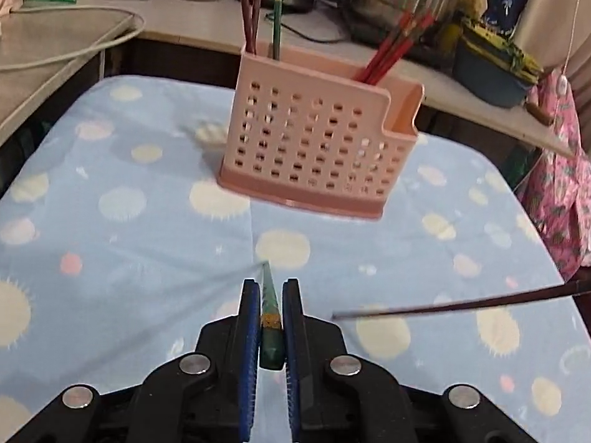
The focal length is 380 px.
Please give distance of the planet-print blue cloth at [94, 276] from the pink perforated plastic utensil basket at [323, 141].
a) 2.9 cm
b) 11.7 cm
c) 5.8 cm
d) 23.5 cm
d
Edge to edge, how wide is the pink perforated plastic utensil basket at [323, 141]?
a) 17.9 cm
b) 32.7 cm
a
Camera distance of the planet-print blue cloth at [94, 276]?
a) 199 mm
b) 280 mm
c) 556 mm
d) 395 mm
b
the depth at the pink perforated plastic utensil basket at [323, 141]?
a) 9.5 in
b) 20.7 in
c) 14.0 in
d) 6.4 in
c
